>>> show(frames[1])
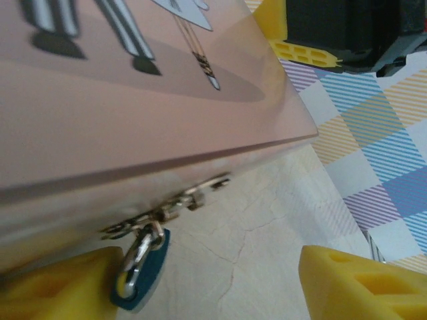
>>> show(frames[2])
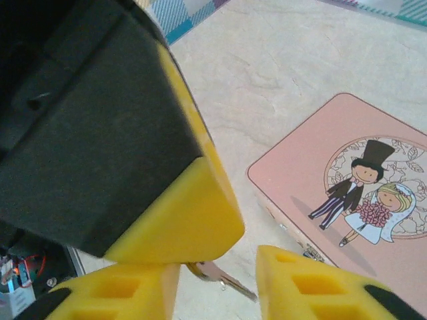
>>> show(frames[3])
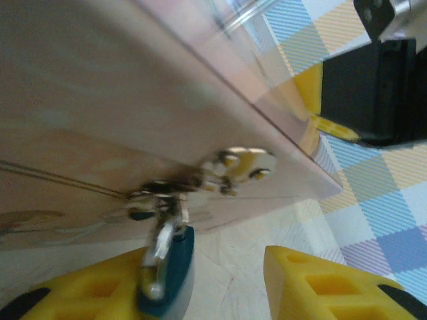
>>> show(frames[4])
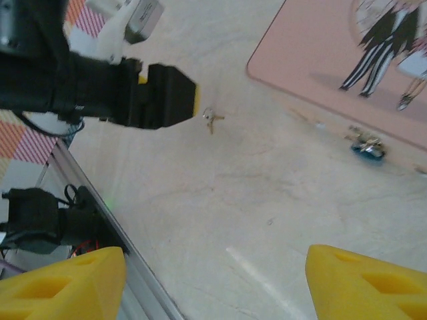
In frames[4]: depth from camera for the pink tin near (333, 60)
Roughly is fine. Around 196 millimetres.
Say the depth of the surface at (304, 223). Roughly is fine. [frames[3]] The depth is 404 millimetres.
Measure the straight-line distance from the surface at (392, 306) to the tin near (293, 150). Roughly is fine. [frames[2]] Somewhere around 278 millimetres.
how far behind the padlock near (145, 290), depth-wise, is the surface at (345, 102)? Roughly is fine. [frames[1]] Around 485 millimetres deeper.
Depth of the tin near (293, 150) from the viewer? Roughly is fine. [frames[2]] Maybe 322 millimetres.
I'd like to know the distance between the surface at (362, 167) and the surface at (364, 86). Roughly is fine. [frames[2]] Looks like 219 millimetres.
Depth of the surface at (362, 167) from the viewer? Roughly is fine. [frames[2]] Somewhere near 287 millimetres.
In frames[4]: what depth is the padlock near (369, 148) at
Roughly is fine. 196 millimetres.
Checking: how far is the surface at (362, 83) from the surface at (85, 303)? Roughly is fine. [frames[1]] 622 millimetres
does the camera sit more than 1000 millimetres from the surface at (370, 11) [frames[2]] No.
